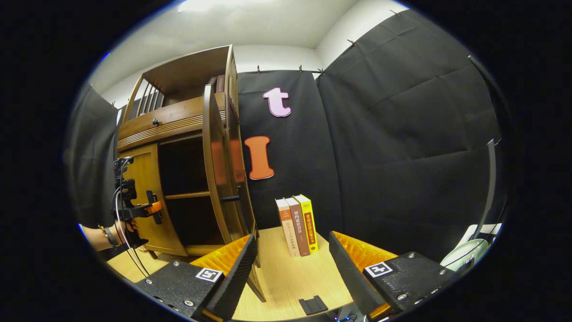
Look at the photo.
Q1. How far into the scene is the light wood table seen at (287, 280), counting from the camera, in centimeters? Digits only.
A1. 39.0

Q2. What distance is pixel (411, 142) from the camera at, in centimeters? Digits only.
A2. 56.2

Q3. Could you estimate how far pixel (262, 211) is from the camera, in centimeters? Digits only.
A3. 101.9

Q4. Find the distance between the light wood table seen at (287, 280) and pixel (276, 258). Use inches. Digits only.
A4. 7.3

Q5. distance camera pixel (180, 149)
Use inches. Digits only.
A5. 27.1

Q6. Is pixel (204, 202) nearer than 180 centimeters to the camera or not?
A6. yes

